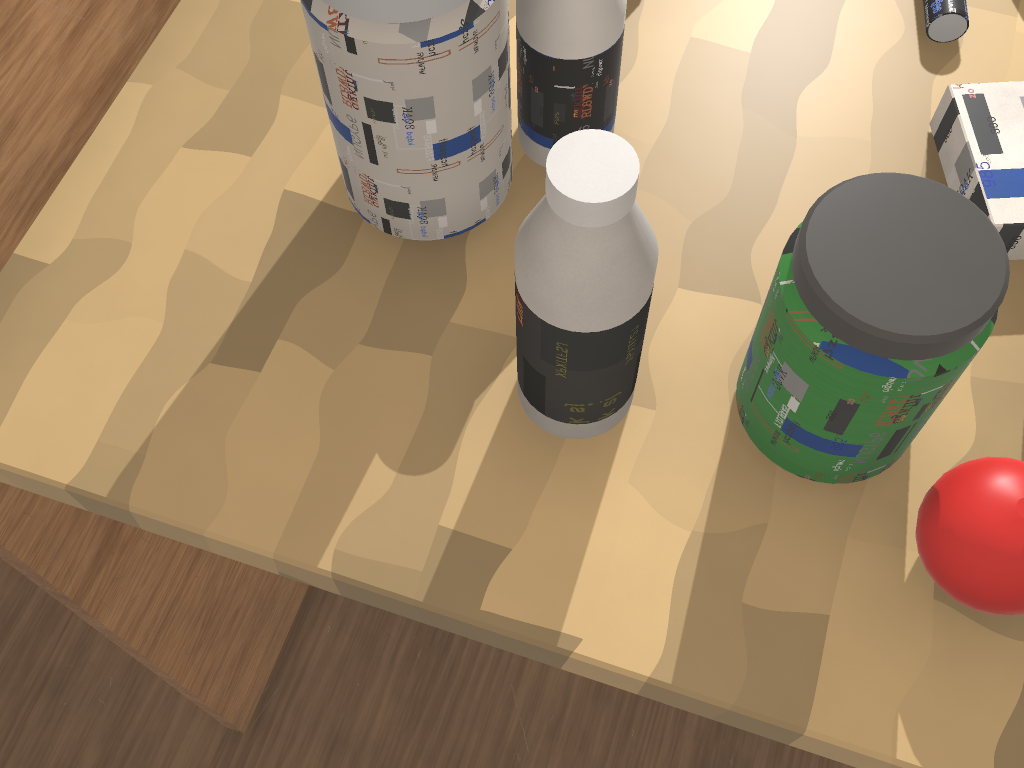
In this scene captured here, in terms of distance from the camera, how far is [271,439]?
1.546 ft

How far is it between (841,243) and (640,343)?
0.289 feet

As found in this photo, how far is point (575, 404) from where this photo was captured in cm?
43.9

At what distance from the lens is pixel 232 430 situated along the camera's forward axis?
474mm

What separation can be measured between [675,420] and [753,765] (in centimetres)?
69.3

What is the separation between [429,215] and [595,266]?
0.15m

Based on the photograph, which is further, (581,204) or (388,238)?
(388,238)

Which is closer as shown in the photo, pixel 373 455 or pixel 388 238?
pixel 373 455

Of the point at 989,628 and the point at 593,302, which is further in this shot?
the point at 989,628

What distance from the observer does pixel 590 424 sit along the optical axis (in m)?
0.46

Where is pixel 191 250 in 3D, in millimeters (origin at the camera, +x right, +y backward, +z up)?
(-154, -519, 64)

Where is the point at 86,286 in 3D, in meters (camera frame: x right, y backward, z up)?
(-0.201, -0.510, 0.046)

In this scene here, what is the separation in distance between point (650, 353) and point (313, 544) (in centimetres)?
17.0

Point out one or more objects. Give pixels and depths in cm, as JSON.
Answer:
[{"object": "jar", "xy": [869, 324], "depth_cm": 35.6}]

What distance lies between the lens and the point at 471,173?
480mm

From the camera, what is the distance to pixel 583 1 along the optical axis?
45.1cm

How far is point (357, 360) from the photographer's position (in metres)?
0.49

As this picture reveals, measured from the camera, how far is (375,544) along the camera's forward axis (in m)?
0.45
